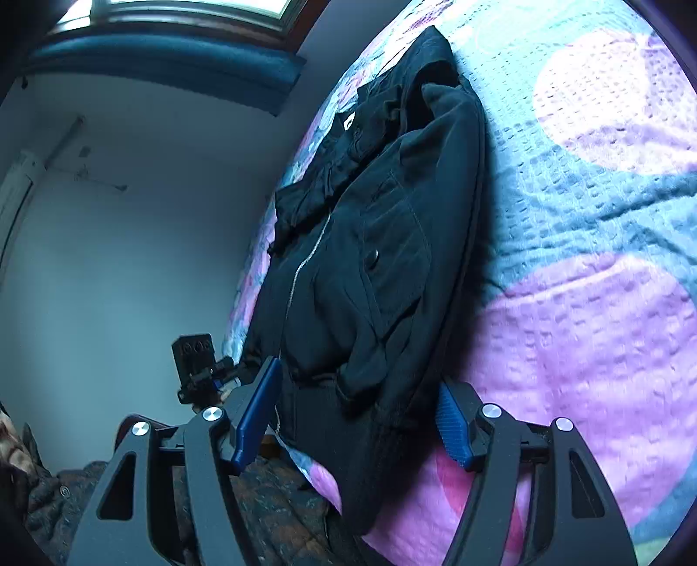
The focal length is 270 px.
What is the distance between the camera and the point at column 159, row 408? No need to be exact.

around 1.01 m

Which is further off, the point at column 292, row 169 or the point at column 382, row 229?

the point at column 292, row 169

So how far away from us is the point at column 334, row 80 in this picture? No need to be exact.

around 0.76 m

